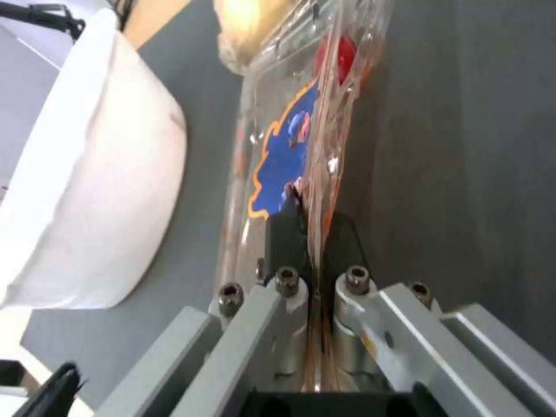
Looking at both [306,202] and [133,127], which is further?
[133,127]

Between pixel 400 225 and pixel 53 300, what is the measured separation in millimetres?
265

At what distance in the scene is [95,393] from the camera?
25.9cm

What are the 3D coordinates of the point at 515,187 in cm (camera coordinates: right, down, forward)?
(9.6, -0.6, 11.4)

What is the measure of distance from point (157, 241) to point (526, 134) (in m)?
0.260

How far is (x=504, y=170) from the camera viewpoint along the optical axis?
0.386 ft

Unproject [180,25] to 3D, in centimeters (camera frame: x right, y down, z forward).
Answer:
(-13.5, -19.1, 38.8)

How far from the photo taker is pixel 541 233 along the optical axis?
106 mm

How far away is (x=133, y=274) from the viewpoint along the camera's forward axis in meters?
0.257

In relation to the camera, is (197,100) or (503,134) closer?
(503,134)

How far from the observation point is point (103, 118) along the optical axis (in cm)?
20.3

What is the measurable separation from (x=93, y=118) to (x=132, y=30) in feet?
1.610

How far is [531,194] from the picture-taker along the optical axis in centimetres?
11.0

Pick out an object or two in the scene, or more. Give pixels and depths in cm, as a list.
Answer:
- grey mat [452, 145]: 13.2 cm

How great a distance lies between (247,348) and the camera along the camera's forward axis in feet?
0.224

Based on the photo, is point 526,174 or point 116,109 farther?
point 116,109

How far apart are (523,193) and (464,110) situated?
0.126 ft

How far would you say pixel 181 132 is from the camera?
0.920 feet
